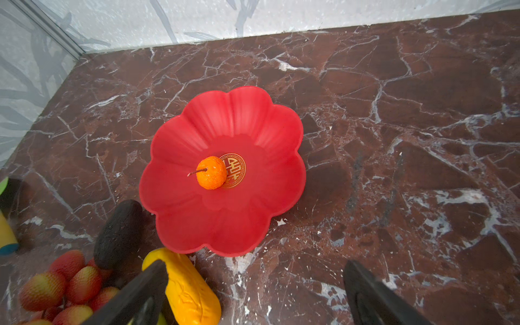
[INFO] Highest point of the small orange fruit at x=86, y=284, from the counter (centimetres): 6
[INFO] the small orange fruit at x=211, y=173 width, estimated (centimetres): 5
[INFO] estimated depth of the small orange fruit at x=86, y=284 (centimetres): 24
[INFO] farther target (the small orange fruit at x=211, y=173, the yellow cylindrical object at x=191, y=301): small orange fruit
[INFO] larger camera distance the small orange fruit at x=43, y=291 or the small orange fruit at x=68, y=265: small orange fruit at x=68, y=265
